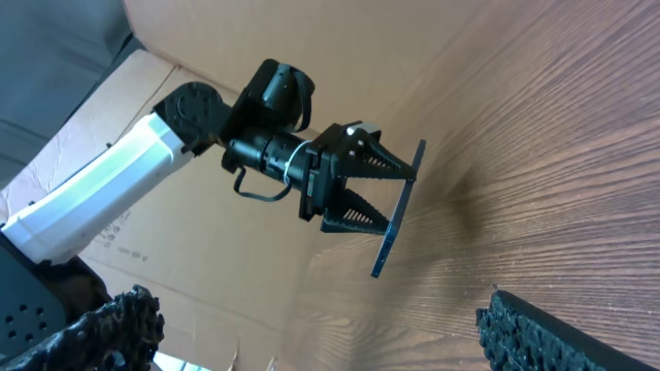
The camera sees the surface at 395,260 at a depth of 18.9 inches.
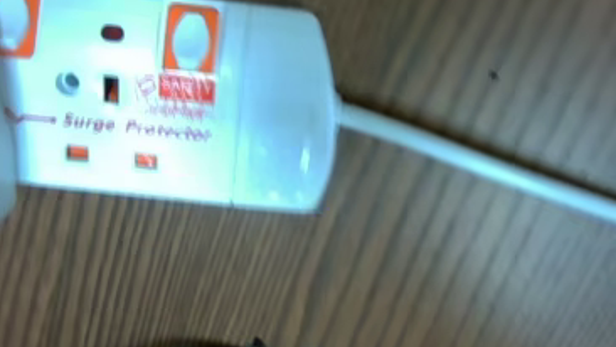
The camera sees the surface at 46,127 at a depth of 6.7 inches.
